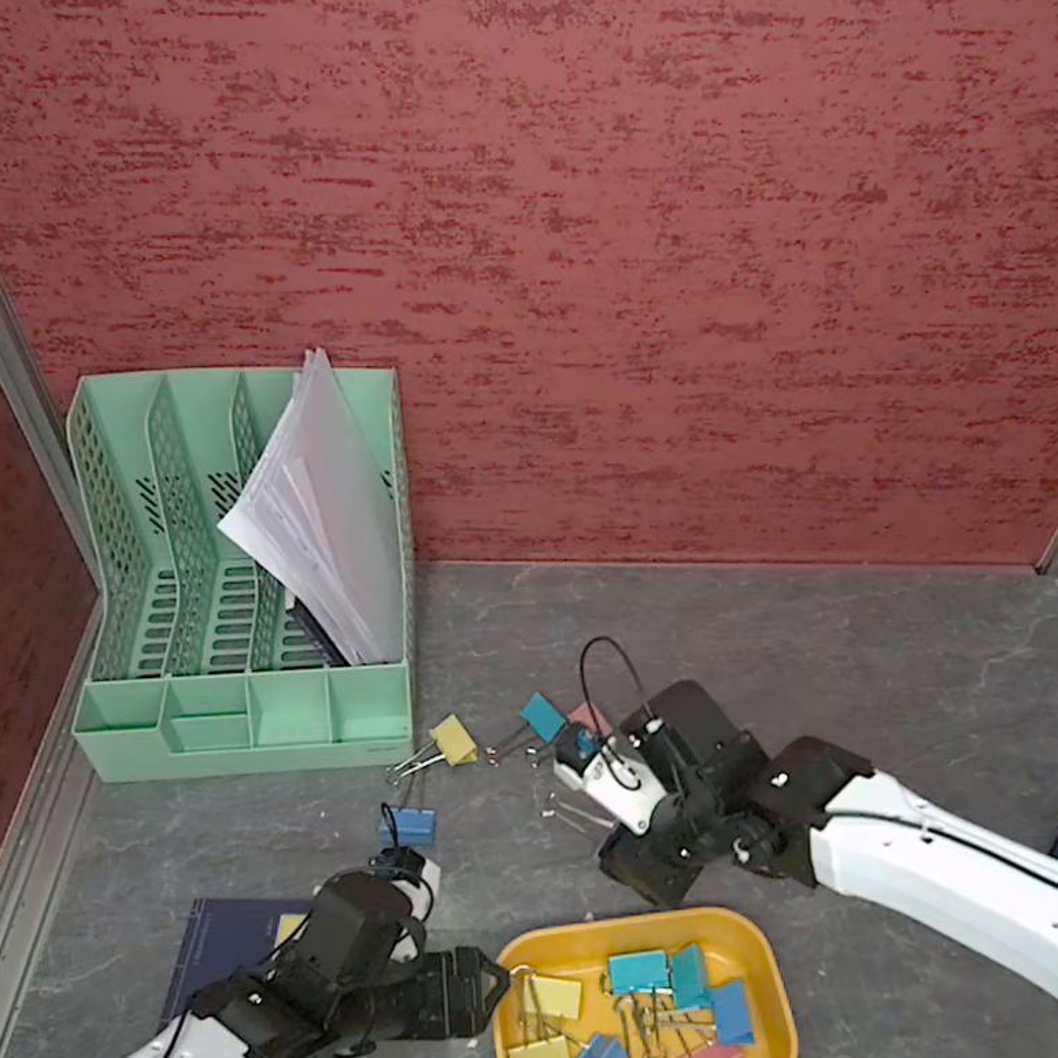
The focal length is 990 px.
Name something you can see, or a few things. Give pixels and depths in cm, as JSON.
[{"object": "yellow plastic storage box", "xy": [643, 1018], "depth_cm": 87.6}, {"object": "teal binder clip", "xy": [691, 965], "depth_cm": 88.7}, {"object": "olive yellow binder clip", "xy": [551, 998], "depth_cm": 86.8}, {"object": "teal white binder clip", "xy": [631, 975], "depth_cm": 89.1}, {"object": "white papers in organizer", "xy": [318, 506], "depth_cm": 95.8}, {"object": "dark blue notebook", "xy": [230, 933], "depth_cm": 92.8}]
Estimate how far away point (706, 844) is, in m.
0.687
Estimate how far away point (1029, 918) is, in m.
0.493
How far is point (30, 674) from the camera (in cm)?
110.0
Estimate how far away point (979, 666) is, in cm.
114.5
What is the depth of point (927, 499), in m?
1.191
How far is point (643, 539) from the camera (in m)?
1.241
